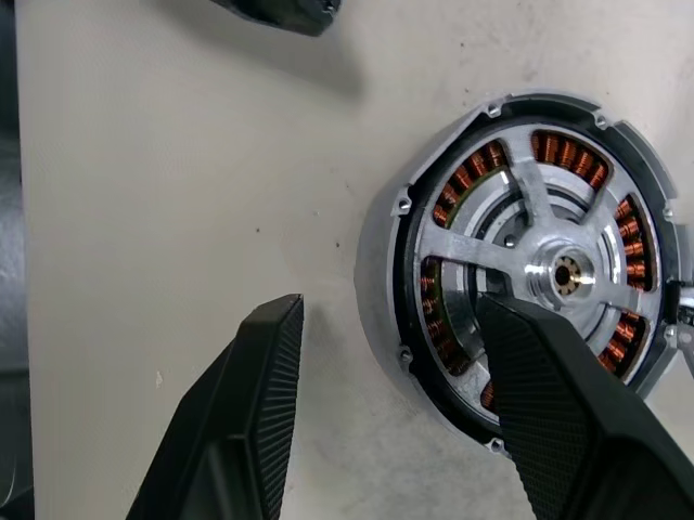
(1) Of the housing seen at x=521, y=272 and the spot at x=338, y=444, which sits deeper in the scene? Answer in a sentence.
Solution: Checking the housing seen at x=521, y=272 against the spot at x=338, y=444, the farther from the camera turns out to be the spot at x=338, y=444.
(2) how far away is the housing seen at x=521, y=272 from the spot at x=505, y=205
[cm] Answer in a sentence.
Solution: Measured in 3D, the distance from the spot at x=505, y=205 to the housing seen at x=521, y=272 is 1.8 cm.
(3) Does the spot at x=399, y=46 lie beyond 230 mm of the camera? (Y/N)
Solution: N
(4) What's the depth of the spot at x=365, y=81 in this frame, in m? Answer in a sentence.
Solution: From the viewpoint of this photo, the spot at x=365, y=81 is 0.133 m away.
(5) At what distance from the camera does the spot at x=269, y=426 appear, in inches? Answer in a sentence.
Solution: The camera sees the spot at x=269, y=426 at a depth of 2.7 in.
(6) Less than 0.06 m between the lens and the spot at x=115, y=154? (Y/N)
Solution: N
